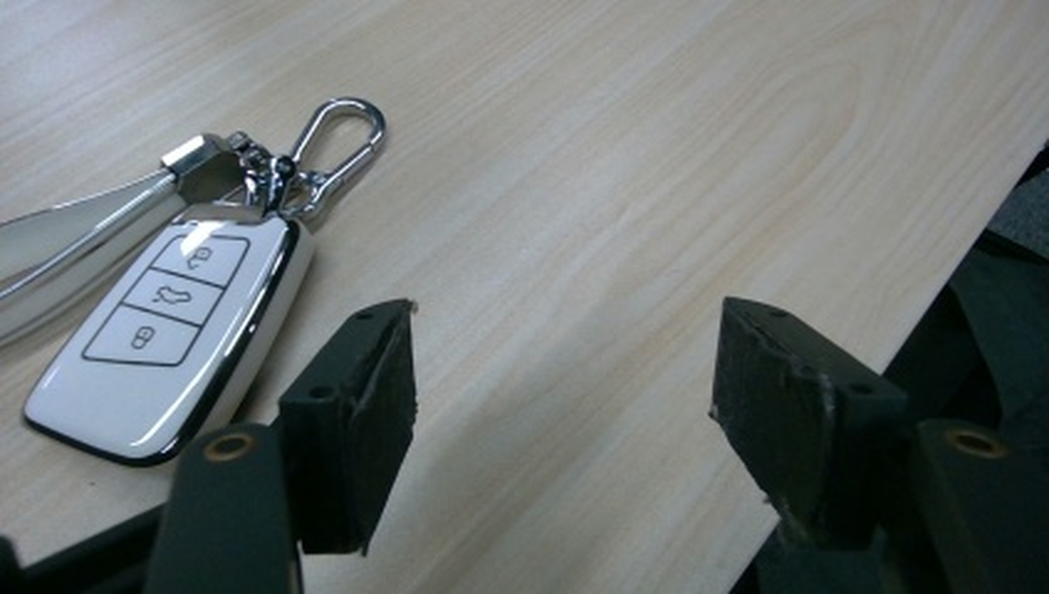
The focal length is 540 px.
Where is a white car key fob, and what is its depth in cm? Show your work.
Location: (166, 335)
Edge pixels: (97, 452), (258, 223)
Size in the image = sqrt((258 - 97)^2 + (452 - 223)^2) = 280 px
Real size: about 6.0 cm
Depth = focal length * real size / size in the image = 540 * 6.0 / 280 = 11.6 cm
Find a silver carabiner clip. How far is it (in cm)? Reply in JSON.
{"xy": [335, 139], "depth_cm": 16.3}
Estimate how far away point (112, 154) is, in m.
0.16
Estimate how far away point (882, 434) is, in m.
0.07
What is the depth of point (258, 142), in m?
0.16
